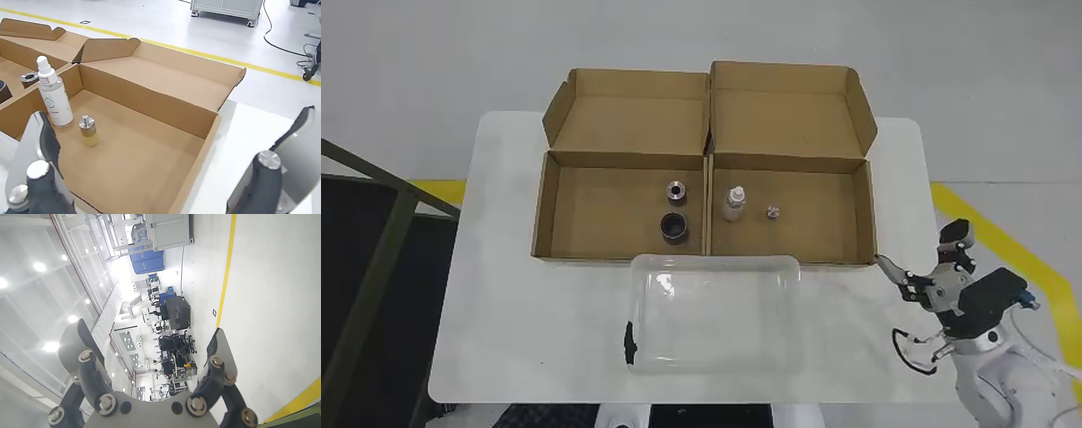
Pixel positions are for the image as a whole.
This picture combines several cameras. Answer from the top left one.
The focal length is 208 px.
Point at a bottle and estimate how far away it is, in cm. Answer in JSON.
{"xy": [51, 94], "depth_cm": 35.0}
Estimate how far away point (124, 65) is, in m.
0.510
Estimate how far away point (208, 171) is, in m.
0.339
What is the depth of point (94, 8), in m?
3.279
